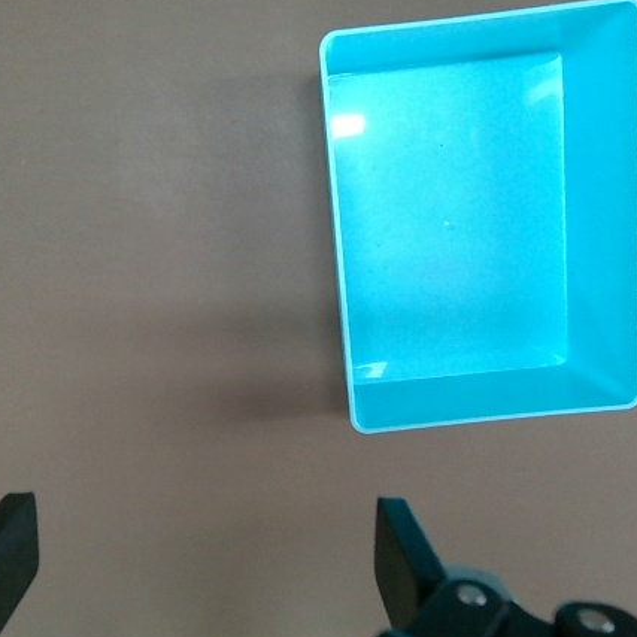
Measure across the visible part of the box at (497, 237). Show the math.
True size ≈ 32.4 cm
Opposite edges: (479, 15), (513, 418)
Size in the image = √((513 − 479)² + (418 − 15)²) = 404 px
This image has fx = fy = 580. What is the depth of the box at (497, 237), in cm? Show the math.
Distance = focal length × true size ÷ size in the image = 580 × 32.4 ÷ 404 = 46.5 cm
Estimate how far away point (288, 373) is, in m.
0.577
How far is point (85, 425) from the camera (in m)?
0.591
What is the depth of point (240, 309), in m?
0.568
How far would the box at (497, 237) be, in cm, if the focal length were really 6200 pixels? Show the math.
Distance = focal length × true size ÷ size in the image = 6200 × 32.4 ÷ 404 = 497.2 cm
